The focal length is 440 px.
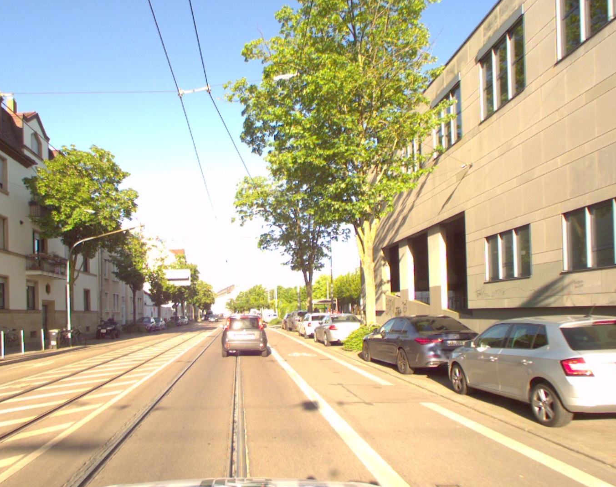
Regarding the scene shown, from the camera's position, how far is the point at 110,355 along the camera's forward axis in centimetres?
1599

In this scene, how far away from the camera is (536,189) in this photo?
15334 mm

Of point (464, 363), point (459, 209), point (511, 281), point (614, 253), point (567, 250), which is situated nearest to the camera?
point (464, 363)

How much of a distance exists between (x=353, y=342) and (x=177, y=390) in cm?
960

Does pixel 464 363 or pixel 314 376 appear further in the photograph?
pixel 314 376

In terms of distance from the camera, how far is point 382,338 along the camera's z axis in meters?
12.8

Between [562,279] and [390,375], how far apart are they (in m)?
6.23

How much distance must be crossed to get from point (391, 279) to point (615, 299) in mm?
21839

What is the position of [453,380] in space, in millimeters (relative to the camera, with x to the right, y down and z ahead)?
(2819, 2716, 9164)

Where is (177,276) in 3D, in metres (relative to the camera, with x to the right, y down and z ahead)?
(-16.65, 3.96, 54.02)

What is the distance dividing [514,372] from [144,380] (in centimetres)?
726

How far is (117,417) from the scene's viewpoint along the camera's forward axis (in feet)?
19.5

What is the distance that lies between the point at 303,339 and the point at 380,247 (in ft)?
28.3

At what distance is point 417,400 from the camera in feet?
26.1

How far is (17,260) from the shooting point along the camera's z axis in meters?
22.0

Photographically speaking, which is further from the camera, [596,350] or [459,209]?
[459,209]

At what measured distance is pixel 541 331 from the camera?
689 cm

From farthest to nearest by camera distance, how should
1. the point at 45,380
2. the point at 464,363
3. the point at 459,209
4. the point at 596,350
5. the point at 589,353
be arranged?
the point at 459,209
the point at 45,380
the point at 464,363
the point at 589,353
the point at 596,350

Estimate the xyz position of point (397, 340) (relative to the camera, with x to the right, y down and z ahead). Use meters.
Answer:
(2.21, 2.47, 11.64)

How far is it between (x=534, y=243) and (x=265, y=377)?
987cm

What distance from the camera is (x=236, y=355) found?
51.4 feet

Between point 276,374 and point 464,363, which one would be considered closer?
point 464,363

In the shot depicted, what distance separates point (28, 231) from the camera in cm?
2357
